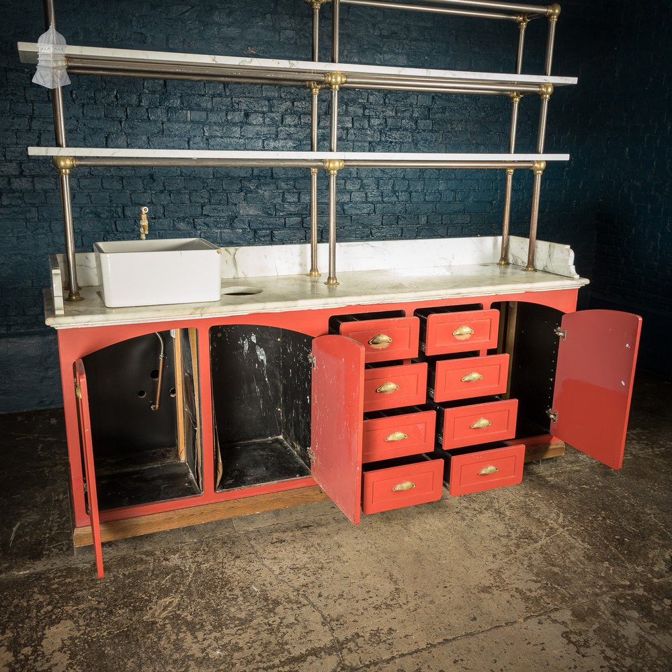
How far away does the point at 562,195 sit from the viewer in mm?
5547

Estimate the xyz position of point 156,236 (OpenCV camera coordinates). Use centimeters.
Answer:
(-121, -67, 431)

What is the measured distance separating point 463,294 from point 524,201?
2.72 meters

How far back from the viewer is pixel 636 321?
9.31 feet

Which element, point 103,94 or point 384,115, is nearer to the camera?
point 103,94

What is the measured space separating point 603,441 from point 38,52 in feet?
9.82

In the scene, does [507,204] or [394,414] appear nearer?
[394,414]

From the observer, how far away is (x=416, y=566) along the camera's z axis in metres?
2.57

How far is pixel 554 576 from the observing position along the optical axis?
8.21ft

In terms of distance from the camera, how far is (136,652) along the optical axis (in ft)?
6.87

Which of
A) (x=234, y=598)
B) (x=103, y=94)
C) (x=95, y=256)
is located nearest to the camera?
(x=234, y=598)

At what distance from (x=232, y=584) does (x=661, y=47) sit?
4.91 metres

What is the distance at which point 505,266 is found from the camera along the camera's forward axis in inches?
147

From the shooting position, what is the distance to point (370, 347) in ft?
9.40

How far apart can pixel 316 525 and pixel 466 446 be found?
85 centimetres

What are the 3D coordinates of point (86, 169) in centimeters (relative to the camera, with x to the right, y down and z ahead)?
(-159, -106, 407)

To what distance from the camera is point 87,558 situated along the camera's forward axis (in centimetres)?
260

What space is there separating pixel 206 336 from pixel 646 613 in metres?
1.97

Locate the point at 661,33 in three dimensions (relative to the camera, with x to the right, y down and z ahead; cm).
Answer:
(248, -231, 487)

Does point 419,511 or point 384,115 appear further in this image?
point 384,115

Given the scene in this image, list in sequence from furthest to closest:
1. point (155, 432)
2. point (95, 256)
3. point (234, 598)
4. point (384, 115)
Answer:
point (384, 115) > point (155, 432) > point (95, 256) > point (234, 598)

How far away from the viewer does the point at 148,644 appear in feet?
6.98

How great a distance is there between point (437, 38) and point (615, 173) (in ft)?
6.27
